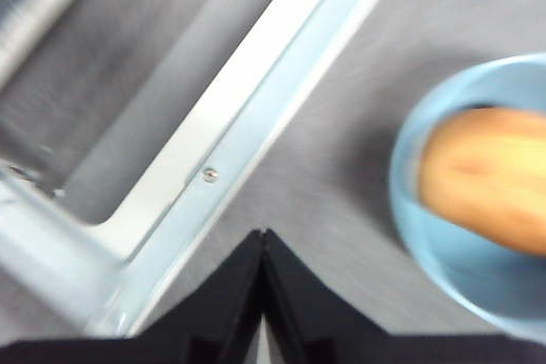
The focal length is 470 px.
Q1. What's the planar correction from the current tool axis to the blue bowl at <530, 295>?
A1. Go 12.0 cm to the right and 6.6 cm down.

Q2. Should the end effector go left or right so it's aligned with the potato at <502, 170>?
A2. The answer is right.

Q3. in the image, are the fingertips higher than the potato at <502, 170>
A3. No.

